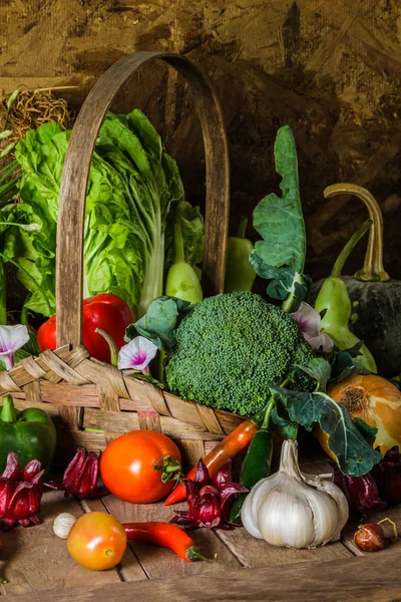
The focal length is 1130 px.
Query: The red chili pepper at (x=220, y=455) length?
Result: 10.5 cm
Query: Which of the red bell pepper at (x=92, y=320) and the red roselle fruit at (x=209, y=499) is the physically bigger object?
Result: the red bell pepper
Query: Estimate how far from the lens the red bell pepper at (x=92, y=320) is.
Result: 102.1 cm
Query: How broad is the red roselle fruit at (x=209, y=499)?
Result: 4.2 cm
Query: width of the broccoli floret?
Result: 11.9 cm
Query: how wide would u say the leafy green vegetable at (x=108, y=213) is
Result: 20.5 cm
